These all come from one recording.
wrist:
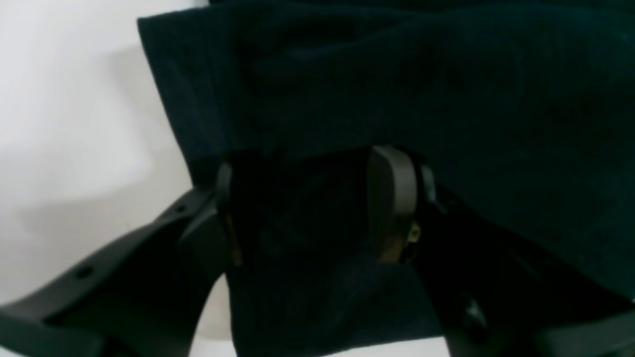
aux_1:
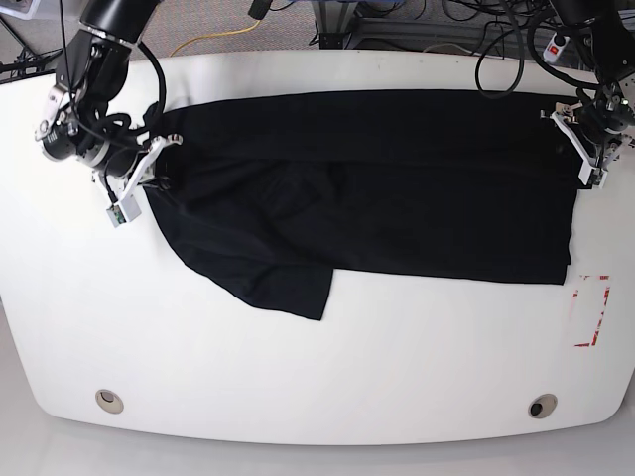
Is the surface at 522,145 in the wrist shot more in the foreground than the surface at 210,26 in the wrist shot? No
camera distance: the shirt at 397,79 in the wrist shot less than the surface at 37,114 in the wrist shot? Yes
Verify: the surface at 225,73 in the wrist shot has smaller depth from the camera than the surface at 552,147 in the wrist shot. Yes
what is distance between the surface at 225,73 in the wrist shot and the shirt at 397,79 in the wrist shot 2.6 inches
